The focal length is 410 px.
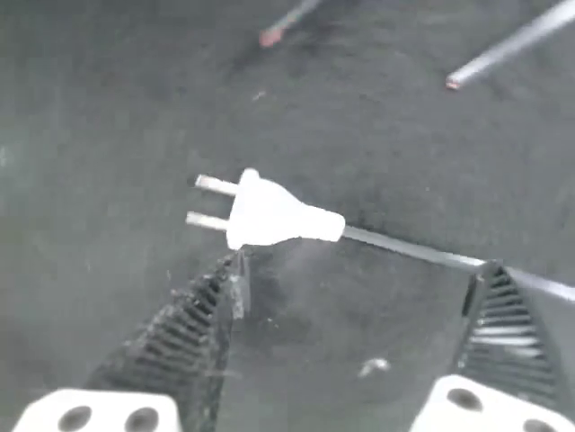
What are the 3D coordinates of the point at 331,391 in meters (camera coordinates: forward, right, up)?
(0.189, 0.022, -0.084)

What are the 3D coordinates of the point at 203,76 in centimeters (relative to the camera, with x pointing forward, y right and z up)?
(12.1, -2.3, 3.9)

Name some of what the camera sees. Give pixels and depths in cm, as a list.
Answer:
- two-prong plug (270, 215): 14.2 cm

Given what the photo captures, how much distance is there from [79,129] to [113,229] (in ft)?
0.112

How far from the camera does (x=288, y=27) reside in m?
0.119

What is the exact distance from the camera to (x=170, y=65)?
0.118 meters

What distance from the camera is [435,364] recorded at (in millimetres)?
193

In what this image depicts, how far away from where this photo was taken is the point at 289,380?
181 millimetres

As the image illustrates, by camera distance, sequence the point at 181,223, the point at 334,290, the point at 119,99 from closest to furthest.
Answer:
the point at 119,99
the point at 181,223
the point at 334,290

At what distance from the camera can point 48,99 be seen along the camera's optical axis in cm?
11.6

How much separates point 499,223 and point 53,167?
16.2 centimetres

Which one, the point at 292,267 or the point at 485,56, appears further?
the point at 292,267

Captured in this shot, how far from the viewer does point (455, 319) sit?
183 millimetres

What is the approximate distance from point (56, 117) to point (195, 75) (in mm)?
42

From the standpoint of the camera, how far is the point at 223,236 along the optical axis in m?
0.145

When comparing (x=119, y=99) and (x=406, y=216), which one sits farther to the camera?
(x=406, y=216)

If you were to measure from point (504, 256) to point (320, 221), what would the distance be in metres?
0.084

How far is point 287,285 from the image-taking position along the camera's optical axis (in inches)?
6.26
